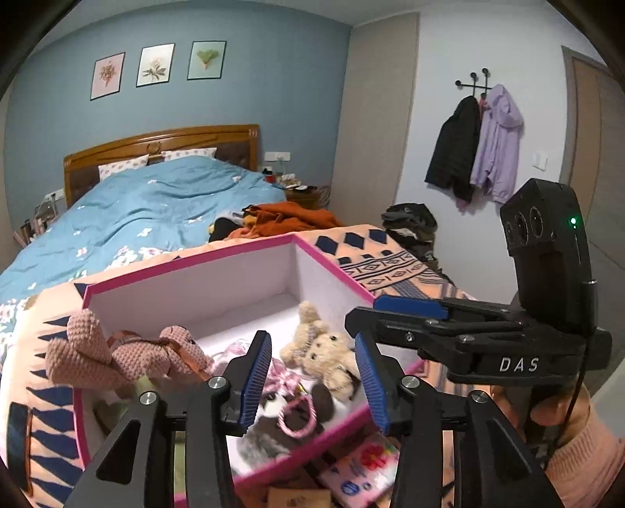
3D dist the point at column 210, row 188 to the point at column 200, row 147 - 0.561 m
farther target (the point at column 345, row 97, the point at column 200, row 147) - The point at column 345, row 97
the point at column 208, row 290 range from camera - 0.294 m
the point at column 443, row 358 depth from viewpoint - 0.089 m
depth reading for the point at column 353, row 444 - 0.203 m
